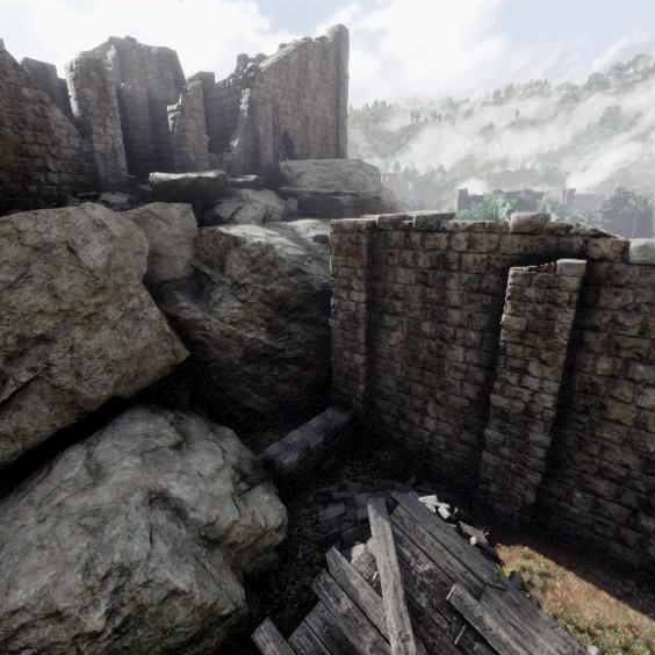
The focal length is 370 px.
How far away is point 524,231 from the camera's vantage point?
814 centimetres

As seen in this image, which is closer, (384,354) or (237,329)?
(384,354)

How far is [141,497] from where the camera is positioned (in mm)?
7438

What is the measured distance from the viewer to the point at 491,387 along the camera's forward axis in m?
9.53

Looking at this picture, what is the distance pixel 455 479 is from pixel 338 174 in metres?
19.2

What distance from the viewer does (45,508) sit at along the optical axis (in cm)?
764

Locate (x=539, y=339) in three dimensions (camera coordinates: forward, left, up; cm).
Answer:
(821, -457, -25)

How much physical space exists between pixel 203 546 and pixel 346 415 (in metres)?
5.77

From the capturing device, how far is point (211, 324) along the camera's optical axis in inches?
494

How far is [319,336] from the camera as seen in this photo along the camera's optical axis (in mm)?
13303

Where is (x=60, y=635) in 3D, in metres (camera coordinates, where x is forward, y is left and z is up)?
(5.62, 4.07, -4.69)

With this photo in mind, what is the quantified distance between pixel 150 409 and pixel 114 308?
10.7ft

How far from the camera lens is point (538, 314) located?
809 cm

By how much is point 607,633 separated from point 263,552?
6.76 m

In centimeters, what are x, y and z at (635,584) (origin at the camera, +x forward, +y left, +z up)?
(839, -666, -556)

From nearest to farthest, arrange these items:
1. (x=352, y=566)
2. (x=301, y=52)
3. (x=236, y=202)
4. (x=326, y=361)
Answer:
(x=352, y=566) < (x=326, y=361) < (x=236, y=202) < (x=301, y=52)

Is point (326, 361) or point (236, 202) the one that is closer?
point (326, 361)

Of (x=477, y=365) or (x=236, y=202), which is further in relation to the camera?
(x=236, y=202)

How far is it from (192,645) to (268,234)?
11.7 meters

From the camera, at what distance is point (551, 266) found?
7.72 m

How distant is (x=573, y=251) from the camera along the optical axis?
7.76m

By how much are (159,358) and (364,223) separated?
24.5ft

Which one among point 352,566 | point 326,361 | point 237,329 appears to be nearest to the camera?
point 352,566
